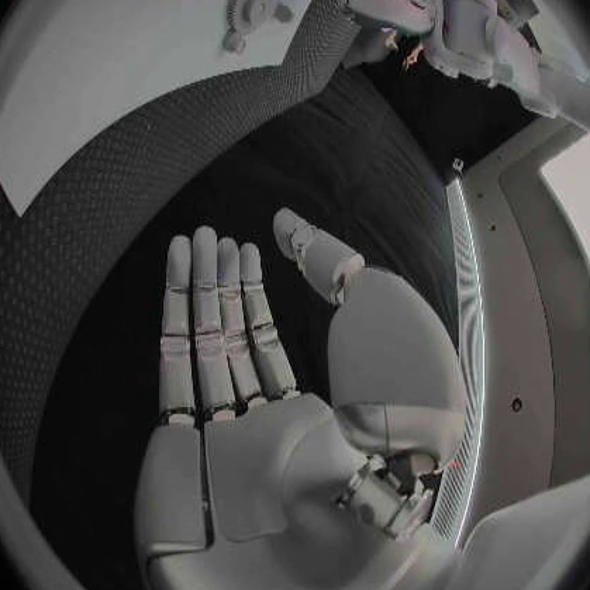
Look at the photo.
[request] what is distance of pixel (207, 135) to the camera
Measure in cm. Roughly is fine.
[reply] 23 centimeters
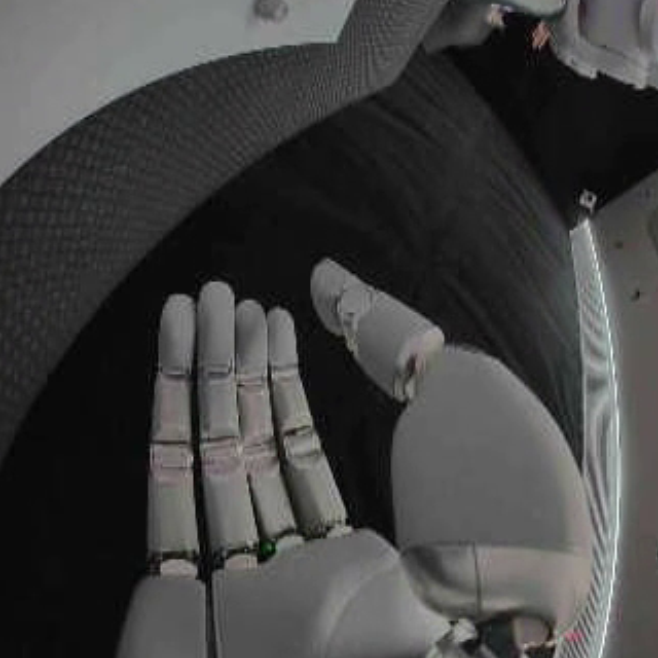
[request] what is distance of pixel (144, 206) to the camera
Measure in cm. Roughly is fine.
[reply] 21 centimeters
